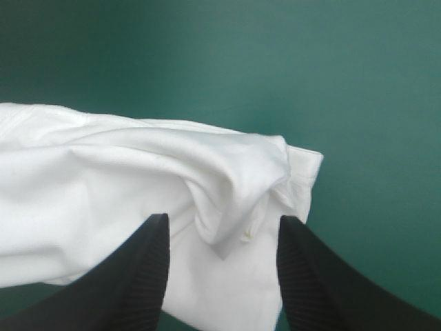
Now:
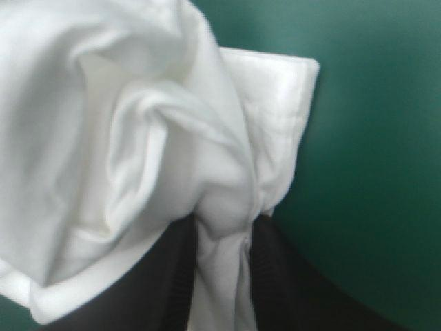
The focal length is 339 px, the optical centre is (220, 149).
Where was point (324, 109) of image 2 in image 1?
[320, 183]
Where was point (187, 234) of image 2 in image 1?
on the gripper
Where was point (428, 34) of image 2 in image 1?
[365, 159]
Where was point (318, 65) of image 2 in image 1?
[320, 164]
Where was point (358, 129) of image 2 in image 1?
[334, 194]
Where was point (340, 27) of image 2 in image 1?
[331, 150]
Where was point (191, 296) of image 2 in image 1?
on the gripper
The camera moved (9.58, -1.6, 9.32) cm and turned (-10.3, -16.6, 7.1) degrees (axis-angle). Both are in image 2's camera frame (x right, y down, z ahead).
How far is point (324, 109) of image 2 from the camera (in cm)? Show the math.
In image 1: (320, 183)
Lens distortion: small
Corrected for the turn = (320, 183) rotated by (10.3, 16.6, -7.1) degrees = (441, 101)
Shift in x = 441 − 324 = 117 px
Pixels from centre = 441 − 220 = 221 px
Depth = (focal length × move right − pixels from centre × move ahead) / shift = (339 × 9.58 − 221 × 9.32) / 117 = (3247.62 − 2059.72) / 117 = 1187.9 / 117 = 10.2 cm
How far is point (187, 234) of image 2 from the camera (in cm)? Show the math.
In image 1: it moves with the camera, so can't triangulate
Depth by eye ≈ 10.1 cm
